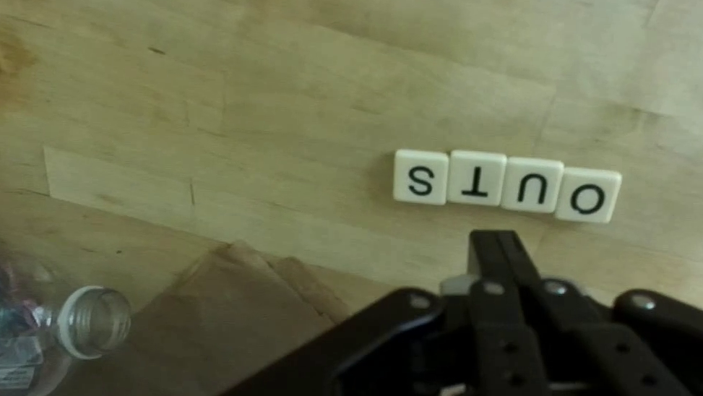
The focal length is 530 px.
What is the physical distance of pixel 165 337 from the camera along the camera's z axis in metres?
0.250

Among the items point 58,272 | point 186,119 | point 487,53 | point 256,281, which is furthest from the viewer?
point 58,272

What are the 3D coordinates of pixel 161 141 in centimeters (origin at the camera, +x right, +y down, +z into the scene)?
(-6.9, -2.0, 20.0)

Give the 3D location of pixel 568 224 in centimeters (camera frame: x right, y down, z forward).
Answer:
(7.7, 0.9, 18.3)

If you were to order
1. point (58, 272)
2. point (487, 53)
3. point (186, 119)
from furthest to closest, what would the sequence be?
1. point (58, 272)
2. point (186, 119)
3. point (487, 53)

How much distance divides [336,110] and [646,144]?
0.101 m

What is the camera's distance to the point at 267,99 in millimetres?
183

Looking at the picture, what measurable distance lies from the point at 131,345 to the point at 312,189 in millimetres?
129

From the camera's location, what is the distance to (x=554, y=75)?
0.159 metres

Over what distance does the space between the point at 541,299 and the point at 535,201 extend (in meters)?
0.063

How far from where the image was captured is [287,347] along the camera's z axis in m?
0.238

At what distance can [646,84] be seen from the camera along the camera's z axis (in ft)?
0.507

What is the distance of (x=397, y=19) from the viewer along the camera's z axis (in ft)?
0.528

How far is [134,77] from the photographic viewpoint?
0.621 ft

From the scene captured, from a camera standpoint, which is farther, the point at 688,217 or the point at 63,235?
the point at 63,235

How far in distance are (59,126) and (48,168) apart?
2.1cm

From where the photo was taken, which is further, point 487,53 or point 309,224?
point 309,224

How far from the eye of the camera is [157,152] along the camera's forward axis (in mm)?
203

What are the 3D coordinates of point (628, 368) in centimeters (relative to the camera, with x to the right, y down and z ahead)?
(4.8, 2.9, 8.7)

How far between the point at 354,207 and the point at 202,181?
2.30 inches

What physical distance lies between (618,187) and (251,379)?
0.435ft

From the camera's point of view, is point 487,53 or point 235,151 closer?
point 487,53

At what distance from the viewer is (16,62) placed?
196 mm
